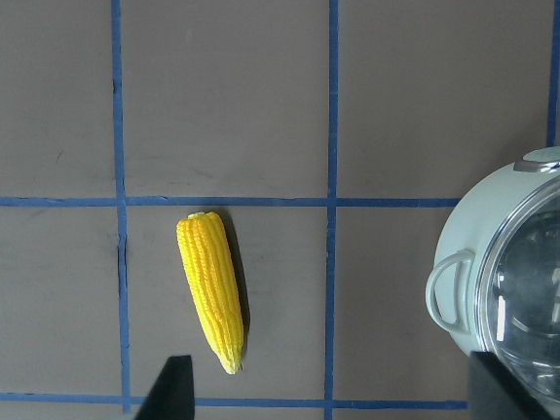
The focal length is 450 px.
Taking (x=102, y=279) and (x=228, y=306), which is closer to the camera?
(x=228, y=306)

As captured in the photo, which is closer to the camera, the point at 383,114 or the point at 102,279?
the point at 383,114

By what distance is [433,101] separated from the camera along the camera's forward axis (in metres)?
0.489

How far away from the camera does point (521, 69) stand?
480 mm

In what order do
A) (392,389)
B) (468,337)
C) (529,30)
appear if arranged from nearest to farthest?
(468,337) < (529,30) < (392,389)

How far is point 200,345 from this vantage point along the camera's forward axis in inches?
21.09

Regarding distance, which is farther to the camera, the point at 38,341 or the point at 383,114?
the point at 38,341

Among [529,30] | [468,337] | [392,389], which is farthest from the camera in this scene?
[392,389]

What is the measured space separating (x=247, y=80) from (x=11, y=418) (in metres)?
0.495

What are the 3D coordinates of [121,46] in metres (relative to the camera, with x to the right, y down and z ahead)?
(-0.177, -0.182, 0.502)

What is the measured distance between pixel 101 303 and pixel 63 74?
0.265m

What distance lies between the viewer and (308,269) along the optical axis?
0.518m

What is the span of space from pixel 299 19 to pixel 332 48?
47 millimetres

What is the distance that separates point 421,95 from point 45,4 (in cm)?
42.9

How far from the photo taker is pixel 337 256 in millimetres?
514

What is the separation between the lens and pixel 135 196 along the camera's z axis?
0.520 metres

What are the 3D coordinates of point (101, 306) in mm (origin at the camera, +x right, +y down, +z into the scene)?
(-209, 113, 537)

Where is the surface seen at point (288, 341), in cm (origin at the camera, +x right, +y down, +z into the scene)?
(1.0, 15.3, 52.9)

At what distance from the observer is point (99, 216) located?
20.68 inches

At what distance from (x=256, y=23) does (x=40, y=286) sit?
0.392 meters

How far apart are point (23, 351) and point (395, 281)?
0.447 m

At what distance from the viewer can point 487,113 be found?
0.487 metres

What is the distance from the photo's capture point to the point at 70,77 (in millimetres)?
509
